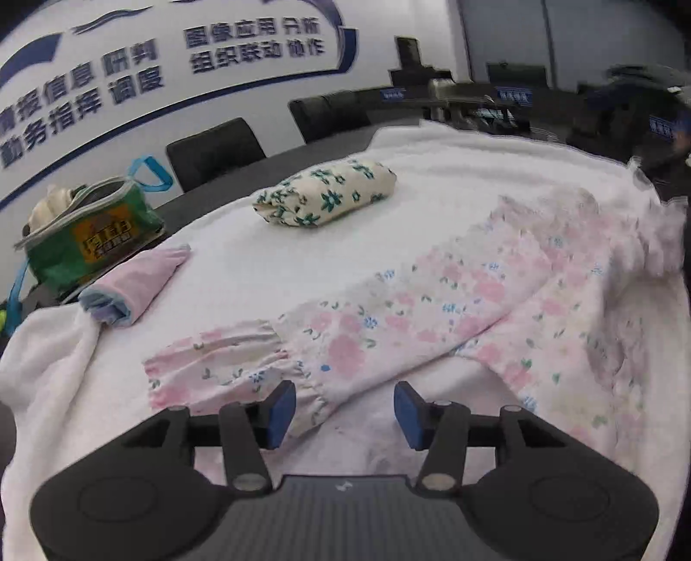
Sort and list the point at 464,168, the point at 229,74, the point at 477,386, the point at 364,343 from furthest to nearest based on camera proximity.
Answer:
1. the point at 229,74
2. the point at 464,168
3. the point at 364,343
4. the point at 477,386

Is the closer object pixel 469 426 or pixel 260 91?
pixel 469 426

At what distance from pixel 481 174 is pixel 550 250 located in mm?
292

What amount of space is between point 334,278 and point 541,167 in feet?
1.563

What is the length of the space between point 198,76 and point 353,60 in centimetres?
167.2

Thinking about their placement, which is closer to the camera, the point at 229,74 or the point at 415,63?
the point at 229,74

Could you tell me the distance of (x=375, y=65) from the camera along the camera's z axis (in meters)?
2.785

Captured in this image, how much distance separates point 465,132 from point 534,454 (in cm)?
78.3

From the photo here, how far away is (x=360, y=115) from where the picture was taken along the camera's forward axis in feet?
5.383

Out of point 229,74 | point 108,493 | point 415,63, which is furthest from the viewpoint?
point 415,63

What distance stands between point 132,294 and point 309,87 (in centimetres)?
301.2

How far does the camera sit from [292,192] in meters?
0.358

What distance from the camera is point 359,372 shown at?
0.569 ft

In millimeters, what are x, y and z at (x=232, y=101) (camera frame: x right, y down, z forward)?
(-912, -1722, 2086)

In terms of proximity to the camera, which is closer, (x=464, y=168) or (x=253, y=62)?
(x=464, y=168)

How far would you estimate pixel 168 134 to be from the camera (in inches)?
73.46

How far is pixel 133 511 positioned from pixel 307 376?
0.425 ft

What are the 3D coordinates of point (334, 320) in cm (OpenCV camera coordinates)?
(-0.6, 0.6, 20.1)

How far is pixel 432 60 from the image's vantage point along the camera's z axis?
3.069 meters

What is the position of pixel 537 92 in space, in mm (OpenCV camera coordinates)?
(1376, -1575, 1572)

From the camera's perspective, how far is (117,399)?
21.5cm

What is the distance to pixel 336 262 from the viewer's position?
315 millimetres

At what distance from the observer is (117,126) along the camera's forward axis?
61.56 inches
